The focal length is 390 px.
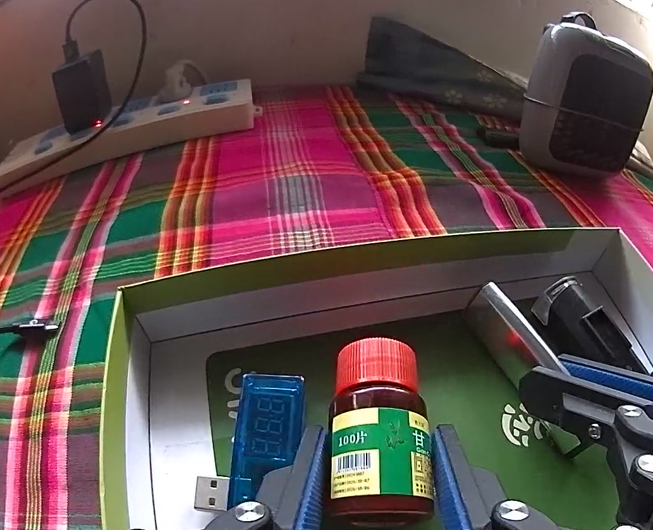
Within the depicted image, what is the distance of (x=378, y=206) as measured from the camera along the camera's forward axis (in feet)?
0.75

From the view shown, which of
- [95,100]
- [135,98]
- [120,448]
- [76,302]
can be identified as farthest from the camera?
[135,98]

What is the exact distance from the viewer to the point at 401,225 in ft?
0.71

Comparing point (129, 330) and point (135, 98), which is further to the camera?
point (135, 98)

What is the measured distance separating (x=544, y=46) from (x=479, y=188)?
5.50 inches

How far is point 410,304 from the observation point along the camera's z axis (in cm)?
16.6

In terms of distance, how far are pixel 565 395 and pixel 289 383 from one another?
9.4 cm

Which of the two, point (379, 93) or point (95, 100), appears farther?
point (379, 93)

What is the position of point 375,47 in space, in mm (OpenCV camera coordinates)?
(44, -238, 374)

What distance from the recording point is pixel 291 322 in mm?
160

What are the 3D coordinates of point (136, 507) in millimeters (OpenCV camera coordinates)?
(-63, 71, 94)

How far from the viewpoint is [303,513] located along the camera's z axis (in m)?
0.07

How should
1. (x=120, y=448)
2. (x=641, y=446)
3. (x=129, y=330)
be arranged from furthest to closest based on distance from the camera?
(x=129, y=330), (x=120, y=448), (x=641, y=446)

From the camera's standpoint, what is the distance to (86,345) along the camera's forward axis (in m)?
0.16

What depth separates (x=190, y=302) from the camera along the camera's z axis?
0.14 m

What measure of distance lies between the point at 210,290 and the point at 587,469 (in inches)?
6.51

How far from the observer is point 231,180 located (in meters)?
0.25

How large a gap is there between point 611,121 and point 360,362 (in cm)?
29.7

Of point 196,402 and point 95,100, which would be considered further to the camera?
point 95,100

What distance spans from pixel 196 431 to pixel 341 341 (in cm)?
6.8

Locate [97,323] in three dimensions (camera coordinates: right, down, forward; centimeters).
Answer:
(-11.2, 2.3, 16.5)

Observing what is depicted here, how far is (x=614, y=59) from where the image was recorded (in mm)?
209

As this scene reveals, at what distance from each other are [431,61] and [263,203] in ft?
0.87
